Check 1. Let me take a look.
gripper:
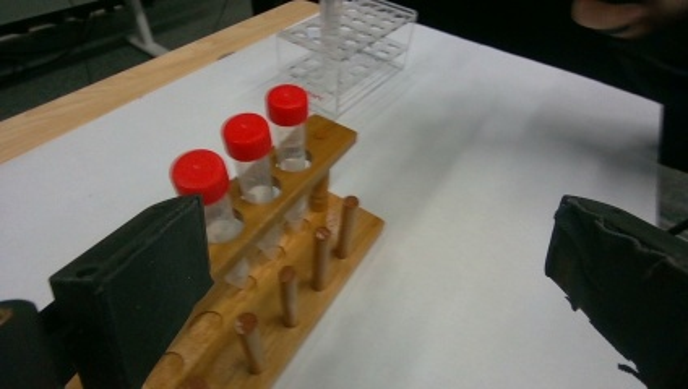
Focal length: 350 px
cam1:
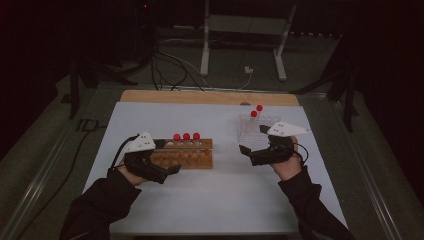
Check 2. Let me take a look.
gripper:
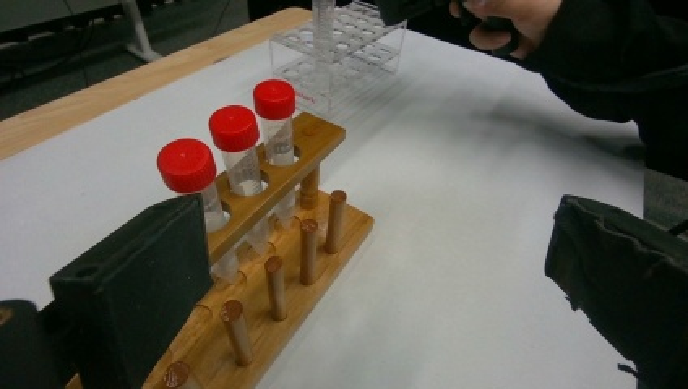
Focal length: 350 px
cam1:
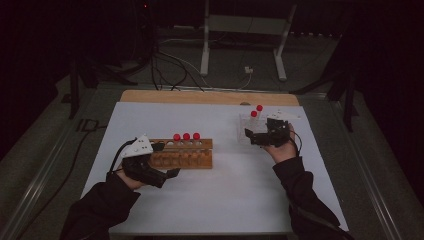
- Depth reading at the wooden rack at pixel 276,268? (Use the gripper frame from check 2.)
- 0.175 m or so.
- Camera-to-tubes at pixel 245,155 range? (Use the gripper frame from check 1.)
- Close to 0.151 m.
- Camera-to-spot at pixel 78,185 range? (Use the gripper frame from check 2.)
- It's about 0.295 m away.
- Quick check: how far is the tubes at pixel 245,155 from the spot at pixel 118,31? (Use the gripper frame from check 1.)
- My estimate is 2.097 m.
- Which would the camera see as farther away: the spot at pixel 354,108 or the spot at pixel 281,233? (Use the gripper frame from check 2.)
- The spot at pixel 354,108 is farther.
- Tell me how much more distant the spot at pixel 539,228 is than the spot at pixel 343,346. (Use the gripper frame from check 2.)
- Approximately 0.081 m.
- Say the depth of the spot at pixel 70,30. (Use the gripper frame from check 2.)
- It's 1.760 m away.
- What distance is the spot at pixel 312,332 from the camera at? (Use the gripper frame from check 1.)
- The depth is 0.226 m.
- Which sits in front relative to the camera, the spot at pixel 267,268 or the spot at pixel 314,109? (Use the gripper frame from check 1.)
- Going with the spot at pixel 267,268.
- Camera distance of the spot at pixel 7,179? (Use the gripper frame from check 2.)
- Looks like 0.292 m.
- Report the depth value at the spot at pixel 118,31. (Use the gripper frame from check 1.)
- Looks like 1.754 m.
